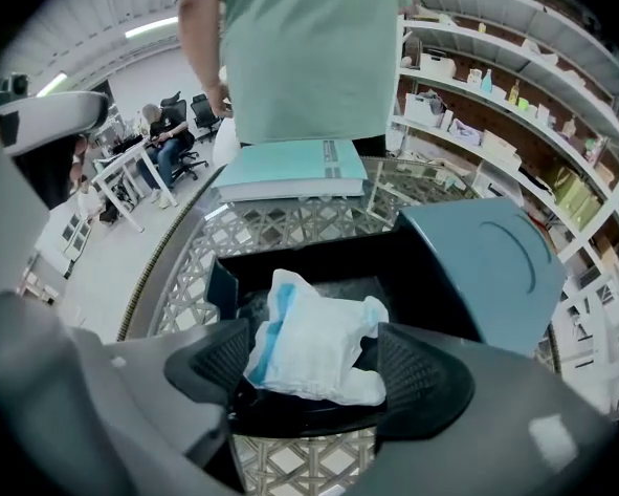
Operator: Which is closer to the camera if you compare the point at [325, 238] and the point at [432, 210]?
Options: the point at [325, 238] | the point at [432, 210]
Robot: the point at [432, 210]
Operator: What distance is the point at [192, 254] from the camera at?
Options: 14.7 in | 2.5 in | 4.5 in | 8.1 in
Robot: 8.1 in
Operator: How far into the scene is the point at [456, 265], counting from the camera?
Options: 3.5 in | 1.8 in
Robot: 3.5 in
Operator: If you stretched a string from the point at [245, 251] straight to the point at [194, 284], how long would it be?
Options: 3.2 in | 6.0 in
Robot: 3.2 in
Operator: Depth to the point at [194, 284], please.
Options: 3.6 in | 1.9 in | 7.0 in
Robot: 7.0 in
